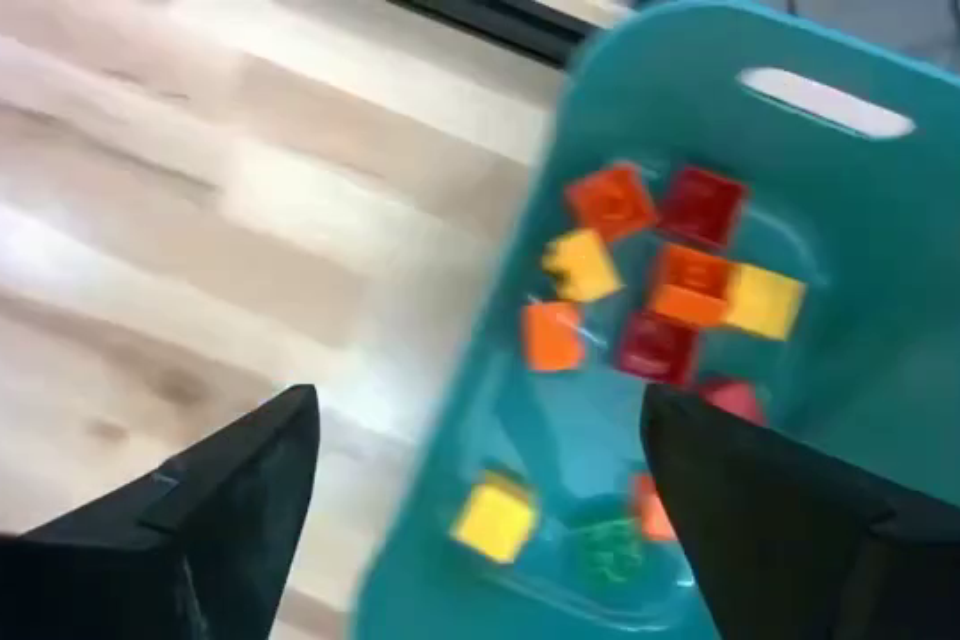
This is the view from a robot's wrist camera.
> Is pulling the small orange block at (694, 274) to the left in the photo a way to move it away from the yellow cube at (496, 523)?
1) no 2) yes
1) no
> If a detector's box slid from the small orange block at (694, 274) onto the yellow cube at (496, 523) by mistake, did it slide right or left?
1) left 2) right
1) left
